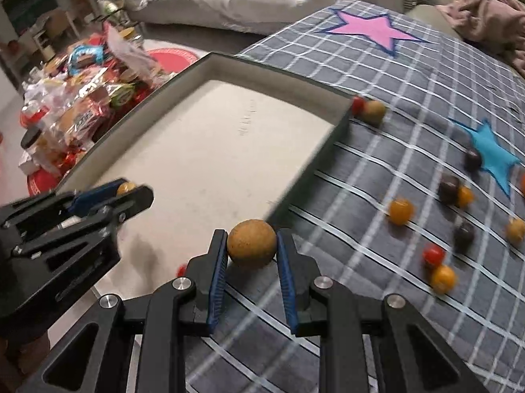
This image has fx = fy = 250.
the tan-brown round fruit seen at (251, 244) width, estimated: 0.9 inches
